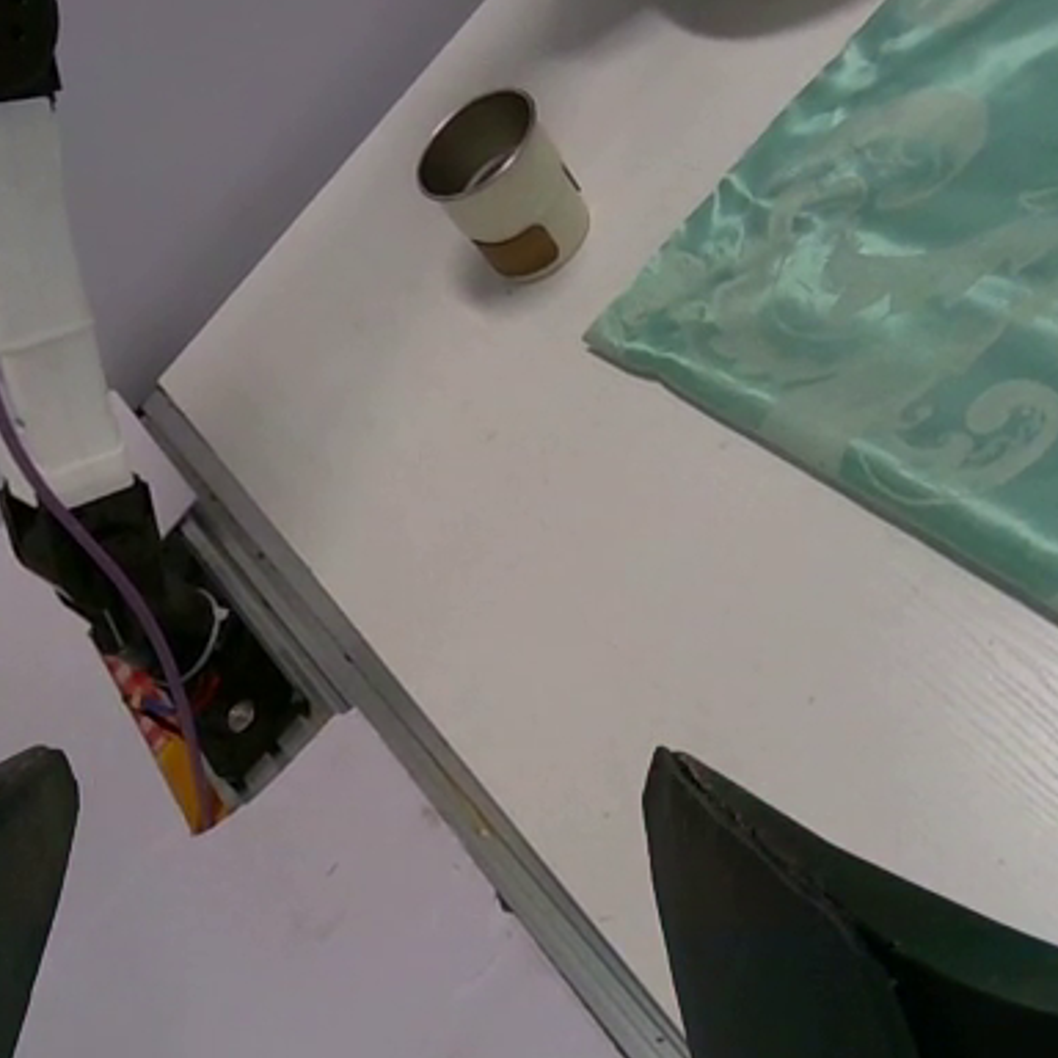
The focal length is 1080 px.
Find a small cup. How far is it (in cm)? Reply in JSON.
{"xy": [494, 172], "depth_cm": 60.7}
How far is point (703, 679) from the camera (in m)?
0.487
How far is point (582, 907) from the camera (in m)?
0.478
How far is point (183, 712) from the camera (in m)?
0.634
